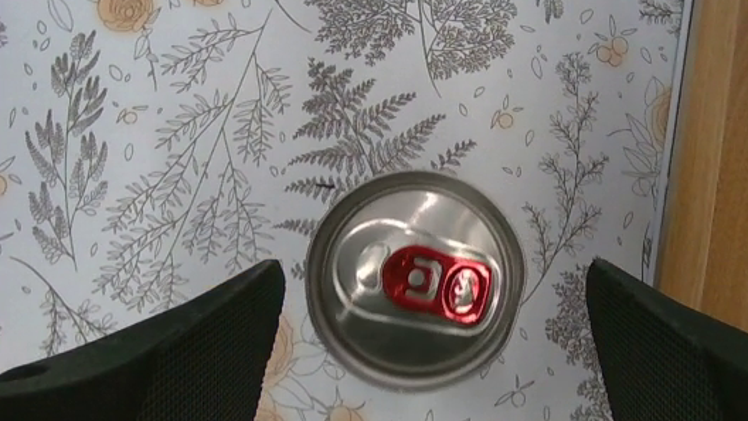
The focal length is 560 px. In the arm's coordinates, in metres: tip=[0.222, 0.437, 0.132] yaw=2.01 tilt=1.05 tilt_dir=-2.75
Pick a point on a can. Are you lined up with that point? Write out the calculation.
Can: pixel (417, 264)
Going straight down, the gripper lands at: (433, 272)
Offset right in the picture ≈ -0.005 m
Offset up in the picture ≈ 0.001 m
Picture right, in the arm's axes = (cos(yaw), sin(yaw)) = (cos(2.01), sin(2.01)) = (-0.425, 0.905)
Picture up, in the arm's axes = (-sin(yaw), cos(yaw)) = (-0.905, -0.425)
Move = offset right × picture right + offset up × picture up = -0.005 × (-0.425, 0.905) + 0.001 × (-0.905, -0.425) = (0.001, -0.005) m
Target = tip + move = (0.222, 0.437) + (0.001, -0.005) = (0.223, 0.432) m
Length of the move = √(0.001² + (-0.005)²) = 0.005 m
Lined up (within 0.02 m)? 0.005 < 0.02, so yes
